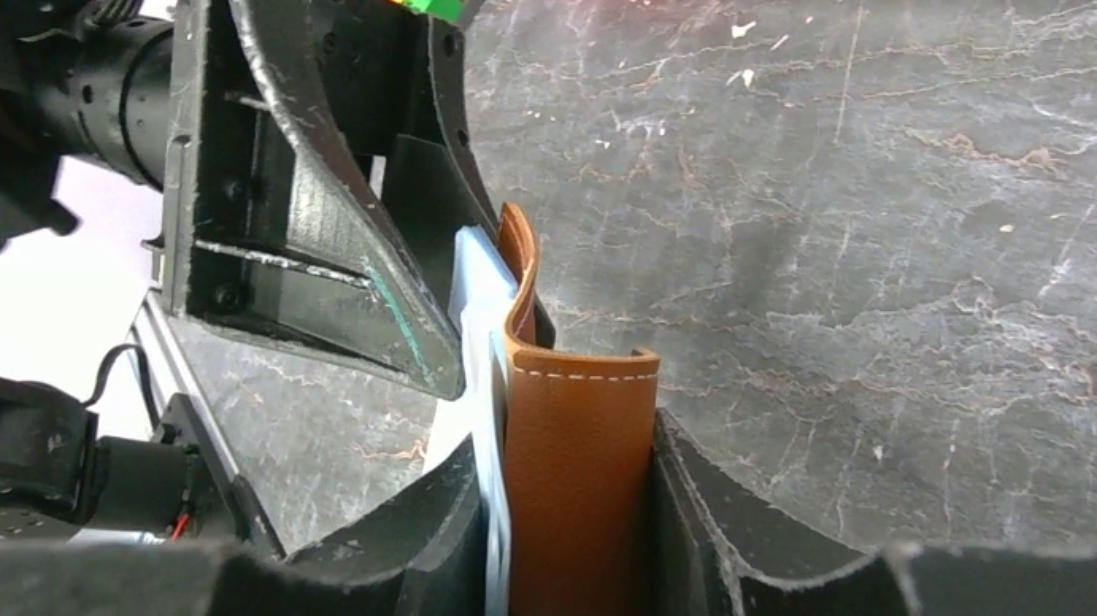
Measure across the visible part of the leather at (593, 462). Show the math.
Real span ≈ 2.4 cm
Edge pixels: (503, 464), (649, 461)
Apparent span = √((649 − 503)² + (464 − 461)²) = 146 px
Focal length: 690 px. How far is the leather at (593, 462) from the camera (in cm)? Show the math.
Depth = focal length × real span / apparent span = 690 × 2.4 / 146 = 11.3 cm
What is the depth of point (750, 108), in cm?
27.2
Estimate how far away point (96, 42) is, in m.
0.21
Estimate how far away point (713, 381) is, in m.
0.25
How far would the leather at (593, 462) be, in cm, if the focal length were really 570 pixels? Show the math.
Depth = focal length × real span / apparent span = 570 × 2.4 / 146 = 9.4 cm
